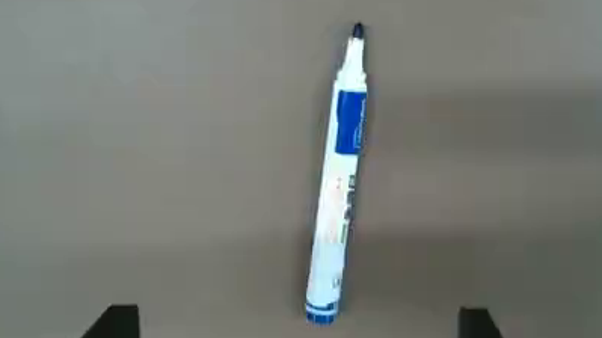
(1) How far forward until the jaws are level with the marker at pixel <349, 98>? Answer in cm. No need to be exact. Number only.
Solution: 11
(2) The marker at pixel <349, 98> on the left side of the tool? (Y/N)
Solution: N
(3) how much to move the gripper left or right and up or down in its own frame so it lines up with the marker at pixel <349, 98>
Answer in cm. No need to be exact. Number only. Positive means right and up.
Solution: 1, 5
